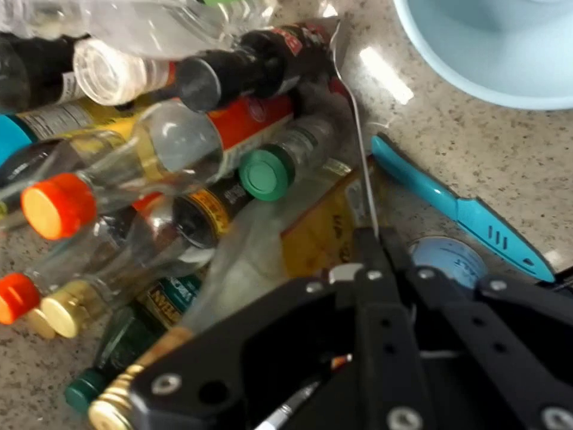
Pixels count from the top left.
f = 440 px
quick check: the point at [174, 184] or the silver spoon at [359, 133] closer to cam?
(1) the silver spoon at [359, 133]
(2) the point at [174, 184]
(2)
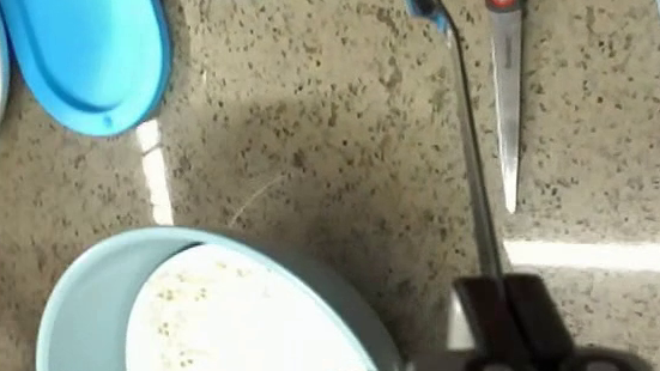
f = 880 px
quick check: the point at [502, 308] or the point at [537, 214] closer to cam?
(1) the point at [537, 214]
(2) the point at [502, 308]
(2)
